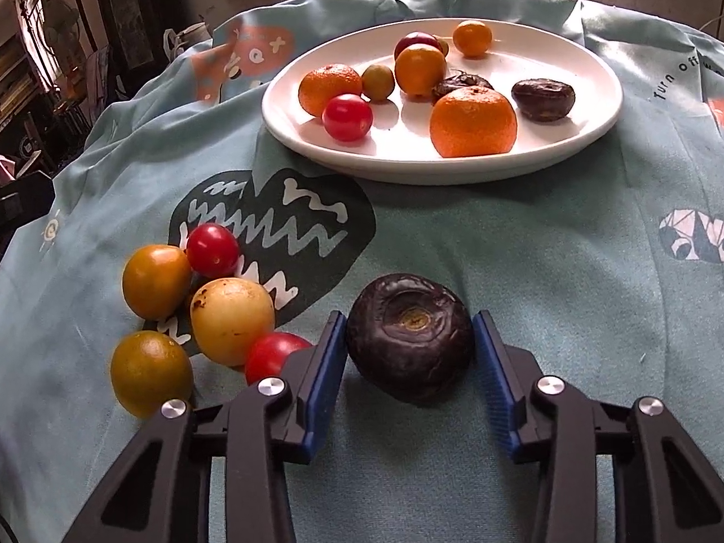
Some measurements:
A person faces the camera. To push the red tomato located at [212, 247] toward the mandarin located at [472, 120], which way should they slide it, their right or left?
left
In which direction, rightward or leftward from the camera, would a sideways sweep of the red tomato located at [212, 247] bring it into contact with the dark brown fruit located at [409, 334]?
rightward
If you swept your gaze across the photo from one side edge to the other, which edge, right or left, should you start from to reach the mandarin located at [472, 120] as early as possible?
right
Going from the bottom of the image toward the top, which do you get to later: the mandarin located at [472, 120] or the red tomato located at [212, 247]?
the mandarin
